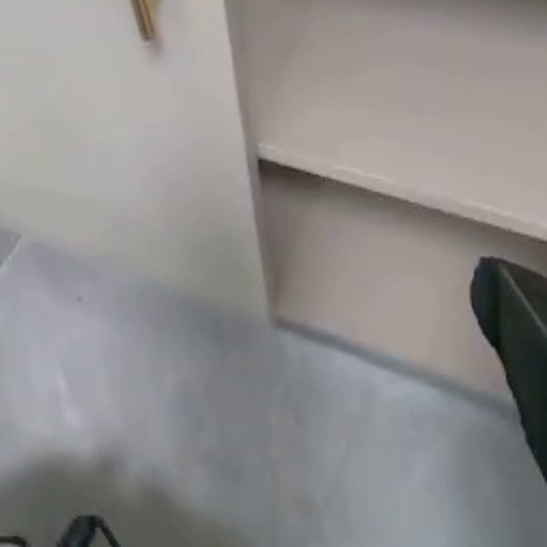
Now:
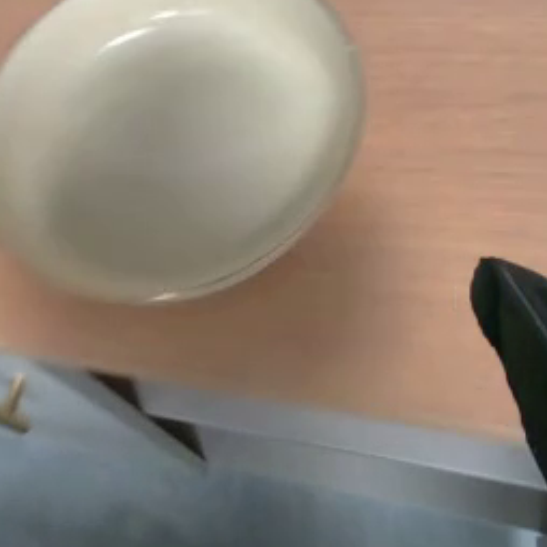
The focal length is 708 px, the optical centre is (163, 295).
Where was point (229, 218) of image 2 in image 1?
out of view
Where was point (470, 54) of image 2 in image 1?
out of view
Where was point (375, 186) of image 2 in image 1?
out of view
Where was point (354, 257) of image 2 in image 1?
out of view
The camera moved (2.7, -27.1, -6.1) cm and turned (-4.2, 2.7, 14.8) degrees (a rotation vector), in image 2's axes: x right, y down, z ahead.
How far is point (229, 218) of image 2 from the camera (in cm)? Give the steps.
Same point in image 1: out of view, so can't triangulate
Estimated depth ~ 27.5 cm
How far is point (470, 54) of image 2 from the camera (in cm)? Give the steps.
Same point in image 1: out of view, so can't triangulate
Estimated depth ~ 28.0 cm
